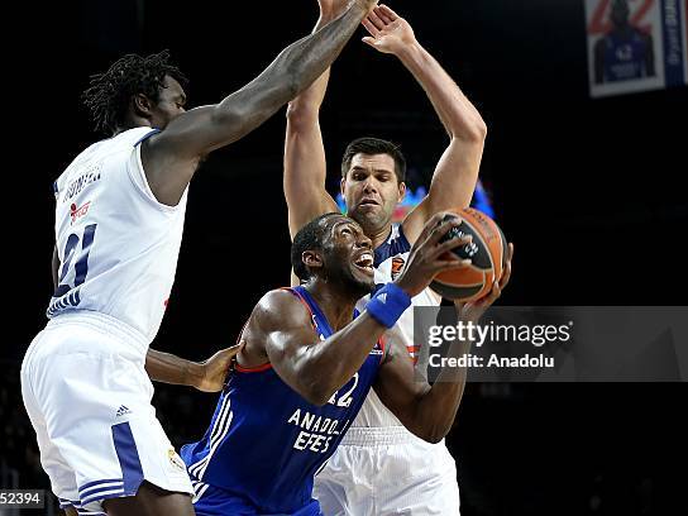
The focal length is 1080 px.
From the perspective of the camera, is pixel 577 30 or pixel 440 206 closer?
pixel 440 206

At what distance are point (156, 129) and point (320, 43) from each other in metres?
0.68

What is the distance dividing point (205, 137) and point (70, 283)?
2.15ft

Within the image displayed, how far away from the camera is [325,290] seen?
13.2ft

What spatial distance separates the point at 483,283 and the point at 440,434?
2.69ft

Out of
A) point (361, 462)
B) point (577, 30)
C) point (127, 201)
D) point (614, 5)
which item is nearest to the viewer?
point (127, 201)

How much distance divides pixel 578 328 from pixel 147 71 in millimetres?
12913

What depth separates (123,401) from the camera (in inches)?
132

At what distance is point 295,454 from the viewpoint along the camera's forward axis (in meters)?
3.89

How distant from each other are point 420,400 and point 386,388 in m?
0.17

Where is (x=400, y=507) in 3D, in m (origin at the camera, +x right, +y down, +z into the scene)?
(0.24, 1.06, 4.57)

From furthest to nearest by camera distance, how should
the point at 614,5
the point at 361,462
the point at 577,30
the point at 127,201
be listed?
1. the point at 577,30
2. the point at 614,5
3. the point at 361,462
4. the point at 127,201

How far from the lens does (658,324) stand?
15922 mm

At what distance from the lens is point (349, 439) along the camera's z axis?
4.66 meters

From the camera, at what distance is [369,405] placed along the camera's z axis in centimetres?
468

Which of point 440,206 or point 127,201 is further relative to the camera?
point 440,206

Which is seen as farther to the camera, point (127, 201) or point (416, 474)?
point (416, 474)

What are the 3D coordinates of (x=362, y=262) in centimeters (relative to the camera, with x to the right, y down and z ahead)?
(7, 2, 398)

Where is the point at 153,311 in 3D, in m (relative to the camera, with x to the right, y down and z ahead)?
(-0.63, 0.18, 3.58)

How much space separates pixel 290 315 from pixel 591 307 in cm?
1414

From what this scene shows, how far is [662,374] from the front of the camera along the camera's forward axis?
15656mm

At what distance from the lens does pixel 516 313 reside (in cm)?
1703

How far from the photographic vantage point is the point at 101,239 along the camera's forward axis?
3.51 metres
